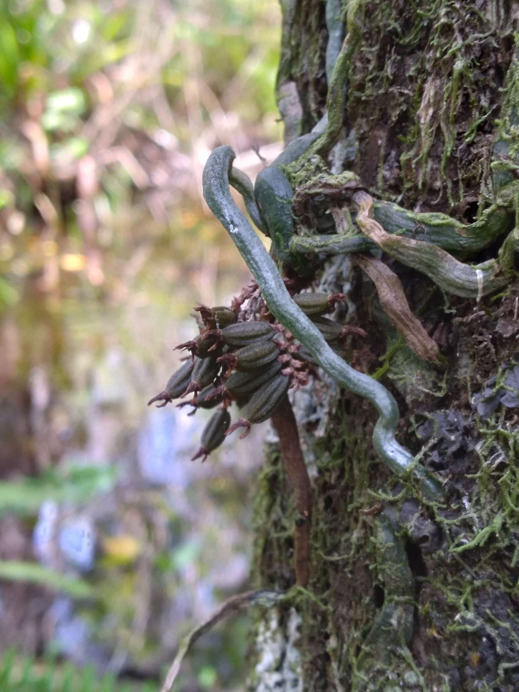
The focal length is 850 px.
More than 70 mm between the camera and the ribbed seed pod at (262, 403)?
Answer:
yep
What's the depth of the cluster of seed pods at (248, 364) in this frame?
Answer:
107 mm
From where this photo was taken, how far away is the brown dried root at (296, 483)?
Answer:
122 mm
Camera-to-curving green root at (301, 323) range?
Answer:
105 mm
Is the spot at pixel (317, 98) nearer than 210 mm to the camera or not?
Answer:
yep
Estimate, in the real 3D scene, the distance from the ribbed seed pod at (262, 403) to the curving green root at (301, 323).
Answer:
12 mm
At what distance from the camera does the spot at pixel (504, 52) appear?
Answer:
102 mm
